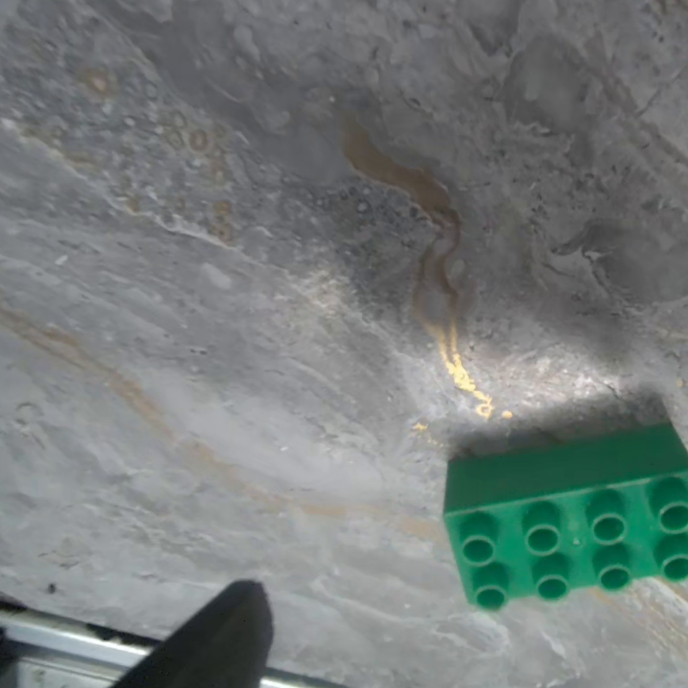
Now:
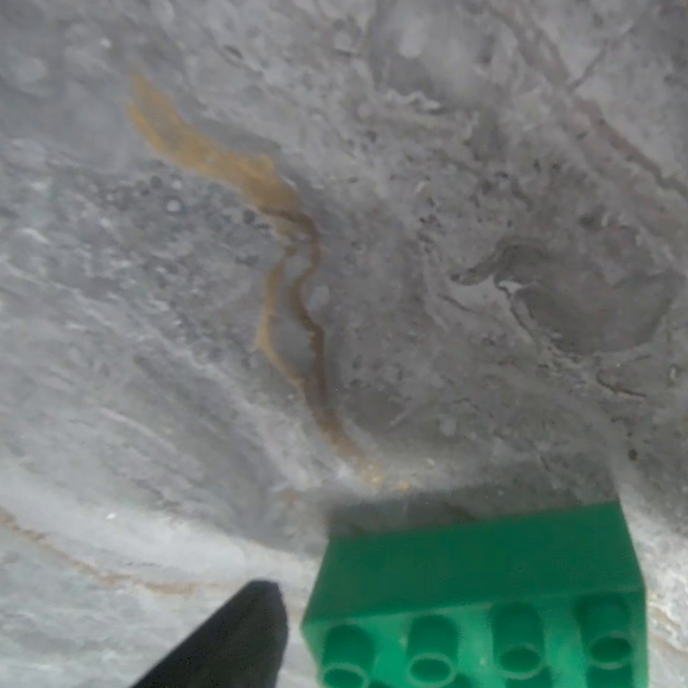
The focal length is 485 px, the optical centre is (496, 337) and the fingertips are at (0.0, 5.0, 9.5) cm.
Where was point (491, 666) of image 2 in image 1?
[583, 543]
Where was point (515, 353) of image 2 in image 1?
[595, 306]
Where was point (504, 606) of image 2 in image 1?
[595, 492]
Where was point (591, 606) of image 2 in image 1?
[660, 488]
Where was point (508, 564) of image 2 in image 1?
[593, 465]
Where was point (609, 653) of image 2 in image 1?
[674, 521]
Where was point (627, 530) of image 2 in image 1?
[680, 440]
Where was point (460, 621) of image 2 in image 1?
[562, 505]
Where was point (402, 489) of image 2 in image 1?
[507, 418]
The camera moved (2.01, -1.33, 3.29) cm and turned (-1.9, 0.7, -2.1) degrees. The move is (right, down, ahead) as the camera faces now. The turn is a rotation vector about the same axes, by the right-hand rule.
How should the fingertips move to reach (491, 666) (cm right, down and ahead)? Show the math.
In image 1: (583, 543)
Lens distortion: small
With the camera's turn undone = (583, 543) rotated by (1.9, -0.7, 2.1) degrees = (569, 527)
Parallax in y = 527 - 666 = -139 px
Pixels from centre = 527 - 337 = 190 px
Depth = (focal length * move down - pixels from centre * move ahead) / parallax = (485 * (-1.33) - 190 * 3.29) / (-139) = (-645.05 - 625.1) / (-139) = -1270.15 / (-139) = 9.1 cm
Right of the camera ~ -0.1 cm
Down from the camera ~ 5.8 cm
From the fingertips = (right, down, depth) - fingertips = (-0.1, 5.8, 9.1) - (0.0, 5.0, 9.5) = (-0.1, 0.8, -0.4) cm
If I closed now, would that point be between the fingertips? yes
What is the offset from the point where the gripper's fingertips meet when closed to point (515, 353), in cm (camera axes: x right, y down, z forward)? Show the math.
In image 1: (595, 306)
Lens distortion: small
With the camera's turn undone = (595, 306) rotated by (1.9, -0.7, 2.1) degrees = (590, 293)
Parallax in x = 590 - 515 = 75 px
Pixels from centre = 590 - 496 = 94 px
Depth = (focal length * move right - pixels from centre * move ahead) / parallax = (485 * 2.01 - 94 * 3.29) / 75 = (974.85 - 309.26) / 75 = 665.59 / 75 = 8.9 cm
Right of the camera = (x - centre x) * depth / focal length = (515 - 496) * 8.9 / 485 = 0.3 cm
Down from the camera = (y - centre y) * depth / focal length = (353 - 337) * 8.9 / 485 = 0.3 cm
From the fingertips = (right, down, depth) - fingertips = (0.3, 0.3, 8.9) - (0.0, 5.0, 9.5) = (0.3, -4.7, -0.6) cm
If I closed now, would that point be between the fingertips? no
